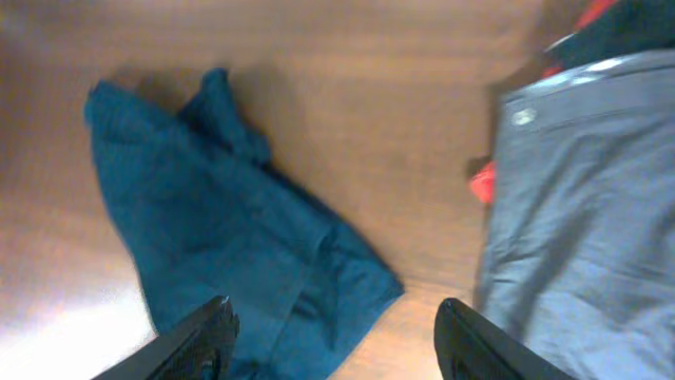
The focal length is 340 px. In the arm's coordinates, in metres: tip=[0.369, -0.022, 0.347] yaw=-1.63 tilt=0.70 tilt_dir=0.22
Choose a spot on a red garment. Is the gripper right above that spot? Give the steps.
Red garment: pixel (483, 179)
Spot straight below the gripper: (398, 281)
Gap right in the picture ≈ 0.106 m
Gap up in the picture ≈ 0.119 m
Picture right, in the arm's axes = (cos(yaw), sin(yaw)) = (cos(-1.63), sin(-1.63)) = (-0.059, -0.998)
Picture up, in the arm's axes = (-sin(yaw), cos(yaw)) = (0.998, -0.059)
Move = gap right · picture right + gap up · picture up = 0.106 · (-0.059, -0.998) + 0.119 · (0.998, -0.059) = (0.113, -0.113) m
New position = tip + move = (0.369, -0.022) + (0.113, -0.113) = (0.482, -0.135) m
Distance to move = √(0.113² + (-0.113)²) = 0.160 m
Lined up (within 0.02 m)? 0.160 ≥ 0.02, so no
